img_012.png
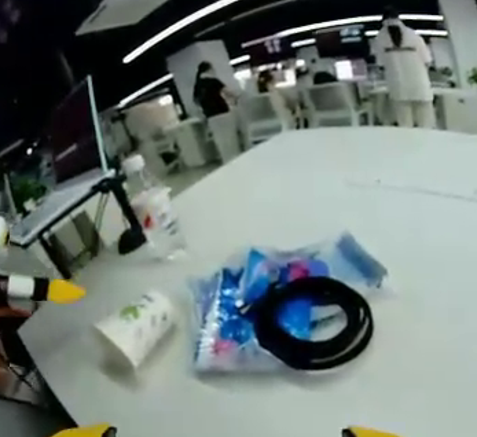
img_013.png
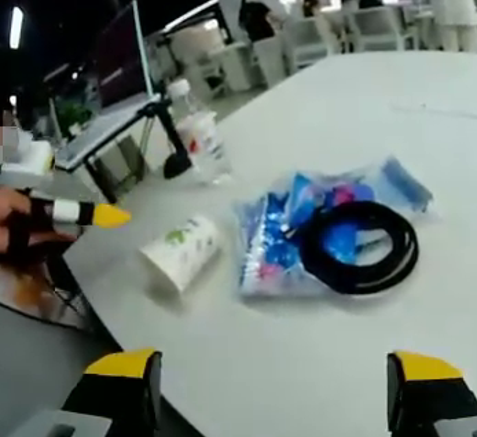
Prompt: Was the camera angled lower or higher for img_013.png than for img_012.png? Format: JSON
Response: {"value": "lower"}

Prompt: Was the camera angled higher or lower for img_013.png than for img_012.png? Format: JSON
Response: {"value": "lower"}

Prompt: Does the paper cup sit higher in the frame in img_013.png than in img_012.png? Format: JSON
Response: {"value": "yes"}

